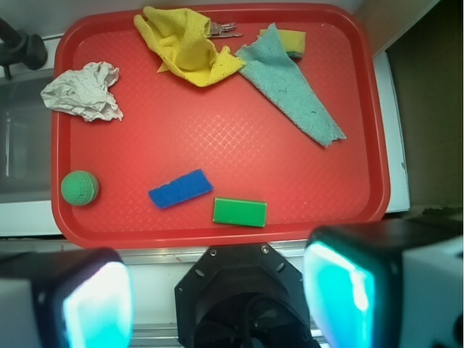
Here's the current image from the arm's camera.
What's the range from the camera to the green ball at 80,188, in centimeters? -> 30.3 centimeters
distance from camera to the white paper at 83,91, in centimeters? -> 32.5 centimeters
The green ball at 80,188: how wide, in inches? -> 1.8 inches
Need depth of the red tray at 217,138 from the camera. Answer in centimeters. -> 34.2 centimeters
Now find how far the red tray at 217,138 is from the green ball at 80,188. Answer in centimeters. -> 19.5 centimeters
